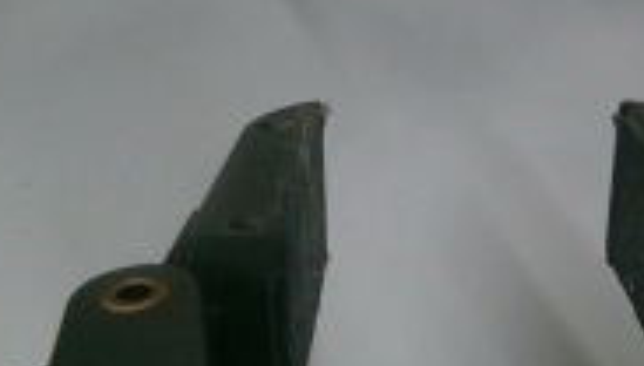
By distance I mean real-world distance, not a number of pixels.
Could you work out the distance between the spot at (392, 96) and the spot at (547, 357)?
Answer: ~2.8 inches
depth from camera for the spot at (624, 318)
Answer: ~5.2 inches
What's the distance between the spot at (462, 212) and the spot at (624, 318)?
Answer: ~1.5 inches
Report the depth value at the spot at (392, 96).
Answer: ~7.1 inches
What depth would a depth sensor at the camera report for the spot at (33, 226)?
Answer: ~7.7 inches
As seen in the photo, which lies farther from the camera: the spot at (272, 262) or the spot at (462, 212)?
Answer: the spot at (462, 212)
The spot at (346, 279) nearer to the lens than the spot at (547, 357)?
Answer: no
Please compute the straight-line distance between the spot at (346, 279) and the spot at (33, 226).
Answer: ~3.3 inches
